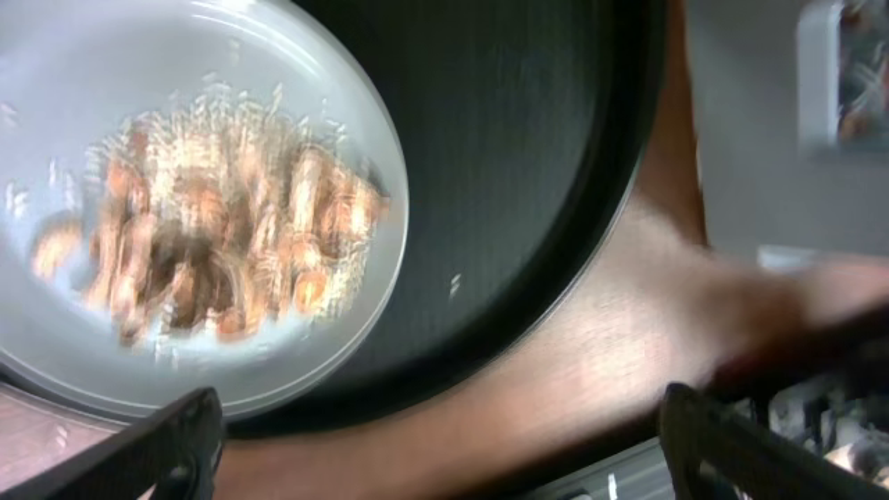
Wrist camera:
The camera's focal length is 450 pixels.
How far ahead along the tool axis is the large round black tray at (x=541, y=153) from the TCP?
165mm
to get to the pale grey plate at (x=364, y=132), which way does the gripper go and how far on each axis
38mm left, 29mm up and 146mm forward
Along the approach direction, how far must the gripper still advance to reach the tan food scraps at (x=209, y=238)?
105mm
Could you tell me how far to the left or right the large round black tray at (x=541, y=153) is from the fingers?
51mm right
Is the tan food scraps at (x=209, y=238) positioned to the left or right of the gripper in this frame?
Left
I want to point straight at the large round black tray at (x=541, y=153). In my camera view, up or down?
Up
